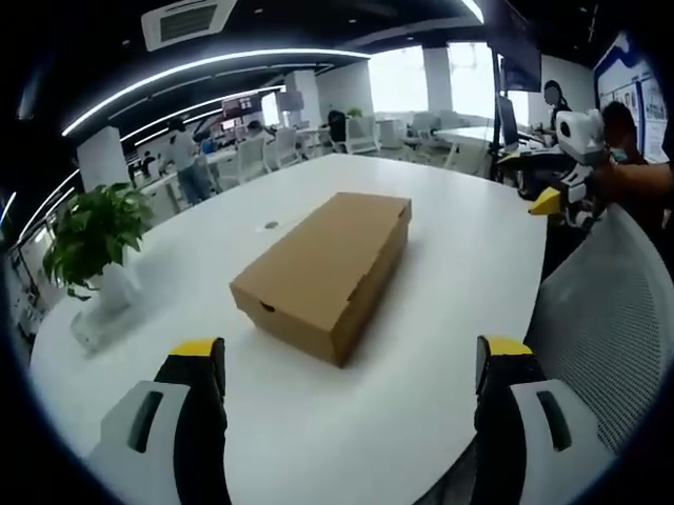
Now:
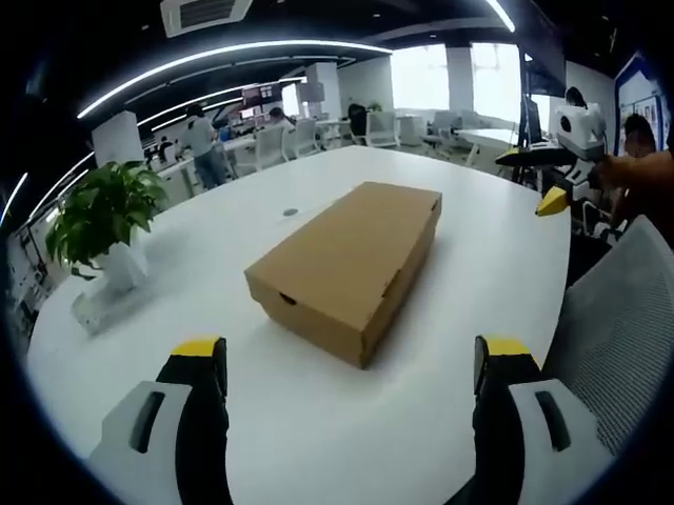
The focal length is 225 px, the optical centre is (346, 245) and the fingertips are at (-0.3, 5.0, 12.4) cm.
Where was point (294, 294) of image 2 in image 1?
[272, 302]
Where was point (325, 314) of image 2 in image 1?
[300, 318]
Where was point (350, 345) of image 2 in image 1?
[323, 346]
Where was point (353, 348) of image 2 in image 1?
[326, 348]
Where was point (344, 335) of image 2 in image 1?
[317, 336]
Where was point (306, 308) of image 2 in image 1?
[283, 314]
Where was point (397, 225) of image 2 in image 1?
[366, 233]
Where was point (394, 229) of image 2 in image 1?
[363, 237]
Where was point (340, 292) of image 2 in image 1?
[312, 298]
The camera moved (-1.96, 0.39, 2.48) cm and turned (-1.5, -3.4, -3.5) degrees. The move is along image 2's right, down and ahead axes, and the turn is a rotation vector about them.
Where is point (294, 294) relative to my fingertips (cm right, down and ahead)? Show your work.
Match in image 1: (272, 302)
Lens distortion: too large to triangulate
Depth by eye ≈ 20.8 cm
Right of the camera ≈ -5.0 cm
Down from the camera ≈ 4.6 cm
Offset = (right, down, depth) - fingertips = (-5.0, 4.6, 20.8) - (-0.3, 5.0, 12.4) = (-4.7, -0.4, 8.4) cm
Would the fingertips close on that exact spot? no
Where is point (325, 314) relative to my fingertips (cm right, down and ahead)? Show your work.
Match in image 1: (300, 318)
Lens distortion: too large to triangulate
Depth by eye ≈ 18.7 cm
Right of the camera ≈ -1.8 cm
Down from the camera ≈ 5.9 cm
Offset = (right, down, depth) - fingertips = (-1.8, 5.9, 18.7) - (-0.3, 5.0, 12.4) = (-1.5, 0.9, 6.3) cm
Would the fingertips close on that exact spot? no
